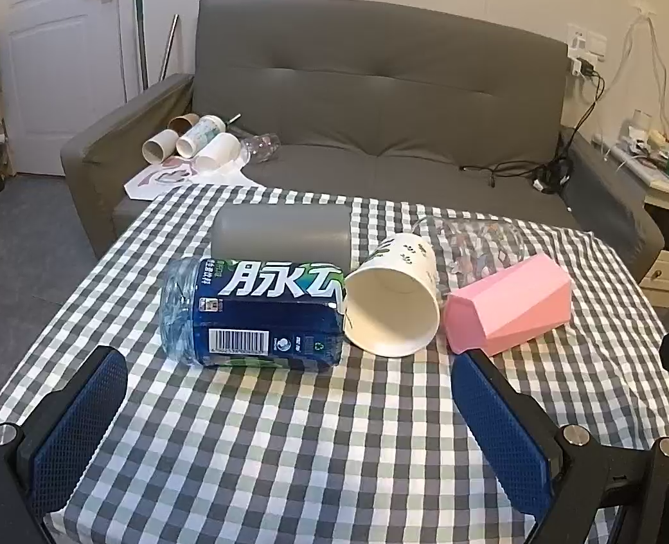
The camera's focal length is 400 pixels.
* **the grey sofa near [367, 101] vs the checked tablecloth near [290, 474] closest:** The checked tablecloth.
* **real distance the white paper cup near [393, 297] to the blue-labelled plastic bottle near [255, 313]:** 0.100 meters.
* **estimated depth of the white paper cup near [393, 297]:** 0.272 meters.
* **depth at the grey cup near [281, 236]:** 0.278 meters.
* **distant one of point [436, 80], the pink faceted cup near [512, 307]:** Point [436, 80].
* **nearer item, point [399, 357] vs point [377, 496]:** Point [377, 496].
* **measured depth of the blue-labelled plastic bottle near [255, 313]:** 0.220 meters.
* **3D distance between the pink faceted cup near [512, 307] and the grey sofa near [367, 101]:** 0.953 meters.
